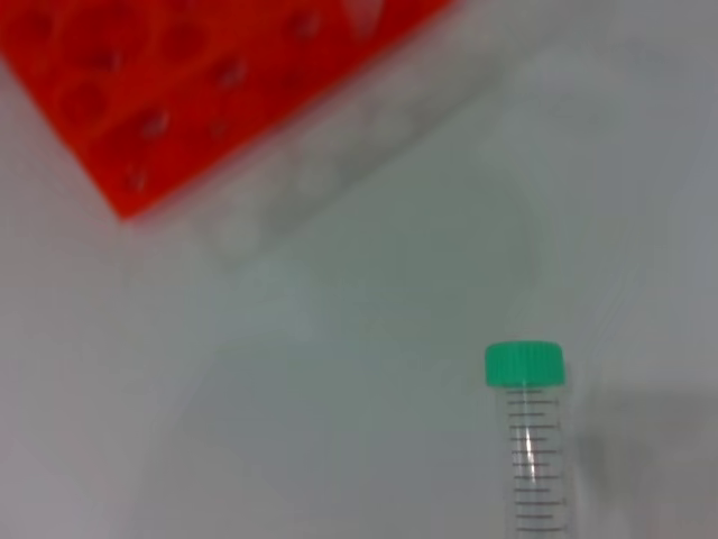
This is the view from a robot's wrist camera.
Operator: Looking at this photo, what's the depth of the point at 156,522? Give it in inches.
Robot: 9 in.
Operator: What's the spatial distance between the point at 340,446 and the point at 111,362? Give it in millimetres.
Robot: 92 mm.
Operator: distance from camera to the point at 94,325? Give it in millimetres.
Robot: 263 mm.
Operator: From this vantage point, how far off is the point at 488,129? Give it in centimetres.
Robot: 30 cm.
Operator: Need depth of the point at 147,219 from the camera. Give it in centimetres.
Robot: 28 cm.
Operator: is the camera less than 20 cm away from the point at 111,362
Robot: No.
